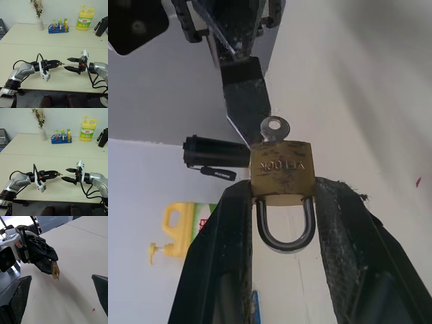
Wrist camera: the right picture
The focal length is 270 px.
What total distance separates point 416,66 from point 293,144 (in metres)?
0.14

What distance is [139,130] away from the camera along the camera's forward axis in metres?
0.86

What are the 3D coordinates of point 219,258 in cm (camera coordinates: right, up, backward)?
(-1.2, -2.3, -6.2)

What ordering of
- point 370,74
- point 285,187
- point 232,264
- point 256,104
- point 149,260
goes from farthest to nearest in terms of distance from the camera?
point 149,260, point 370,74, point 256,104, point 285,187, point 232,264

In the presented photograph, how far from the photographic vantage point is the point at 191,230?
673 millimetres

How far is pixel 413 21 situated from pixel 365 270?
19.7cm

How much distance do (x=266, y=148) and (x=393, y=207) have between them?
0.13 metres

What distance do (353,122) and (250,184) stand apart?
0.613 feet

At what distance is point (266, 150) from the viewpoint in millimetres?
100

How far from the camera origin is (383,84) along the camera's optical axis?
216 millimetres

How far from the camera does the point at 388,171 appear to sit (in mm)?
200

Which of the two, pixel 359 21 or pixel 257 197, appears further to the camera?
pixel 359 21

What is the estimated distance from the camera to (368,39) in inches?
9.57

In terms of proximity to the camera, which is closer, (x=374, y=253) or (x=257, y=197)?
(x=374, y=253)

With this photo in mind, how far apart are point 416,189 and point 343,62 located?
16.8cm

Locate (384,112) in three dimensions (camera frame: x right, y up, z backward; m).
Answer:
(0.090, 0.038, -0.212)

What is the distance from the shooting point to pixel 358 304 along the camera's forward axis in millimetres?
64

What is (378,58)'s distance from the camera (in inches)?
8.89

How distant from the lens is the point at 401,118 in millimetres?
193

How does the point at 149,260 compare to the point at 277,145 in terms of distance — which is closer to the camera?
the point at 277,145

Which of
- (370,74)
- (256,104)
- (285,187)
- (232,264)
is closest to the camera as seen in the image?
(232,264)

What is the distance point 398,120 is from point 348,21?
14.7cm

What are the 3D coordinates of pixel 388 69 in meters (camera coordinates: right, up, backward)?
(0.093, 0.072, -0.211)
